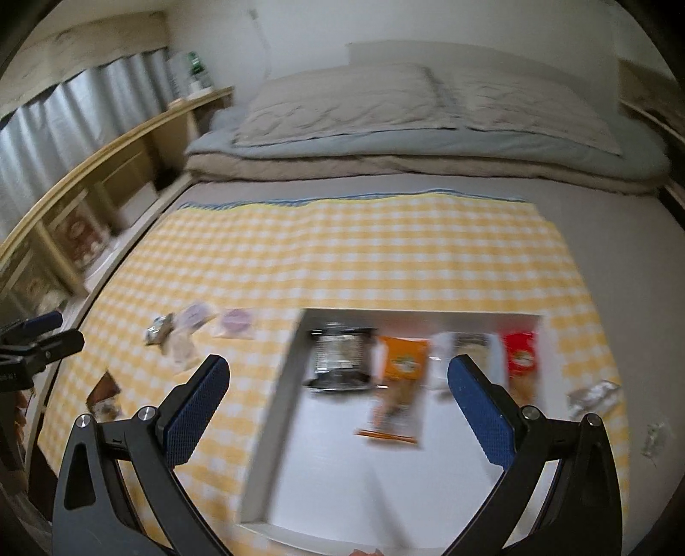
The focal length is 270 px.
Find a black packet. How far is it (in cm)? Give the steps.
Location: (341, 359)
Edge pixels: (314, 358), (372, 360)
Span in pixels = √((372 − 314)² + (360 − 358)²) = 58 px
Real span ≈ 6.8 cm
Depth = focal length × real span / span in pixels = 270 × 6.8 / 58 = 31.7 cm
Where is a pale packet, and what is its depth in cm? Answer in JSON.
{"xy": [465, 347], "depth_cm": 27.5}
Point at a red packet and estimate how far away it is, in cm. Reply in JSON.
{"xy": [520, 359], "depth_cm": 24.8}
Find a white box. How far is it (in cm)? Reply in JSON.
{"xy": [274, 411], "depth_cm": 25.6}
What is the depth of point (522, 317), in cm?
27.1
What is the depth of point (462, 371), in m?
0.098
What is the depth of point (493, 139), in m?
0.587
